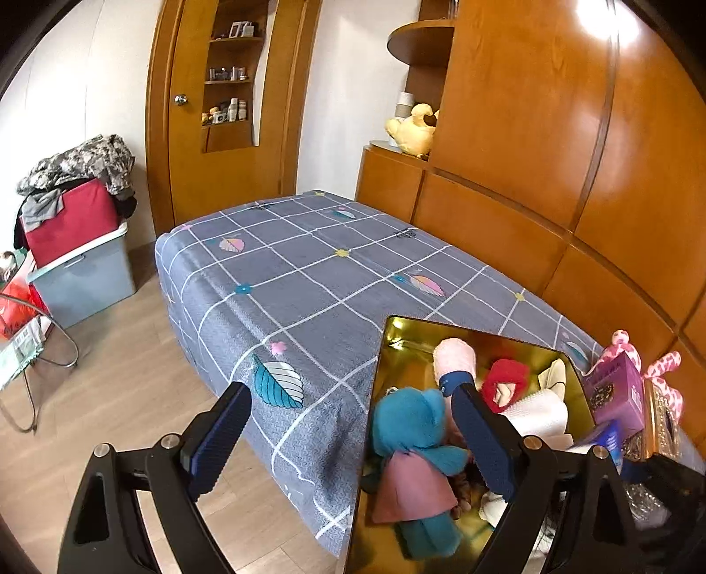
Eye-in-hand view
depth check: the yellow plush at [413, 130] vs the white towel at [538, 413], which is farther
The yellow plush.
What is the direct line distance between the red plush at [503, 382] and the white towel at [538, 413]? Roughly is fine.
61 mm.
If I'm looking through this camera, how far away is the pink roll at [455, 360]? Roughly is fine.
274 mm.
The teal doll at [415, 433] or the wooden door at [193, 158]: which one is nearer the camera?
The teal doll.
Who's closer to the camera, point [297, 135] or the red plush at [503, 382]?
The red plush at [503, 382].
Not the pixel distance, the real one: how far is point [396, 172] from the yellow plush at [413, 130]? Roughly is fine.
139 mm.
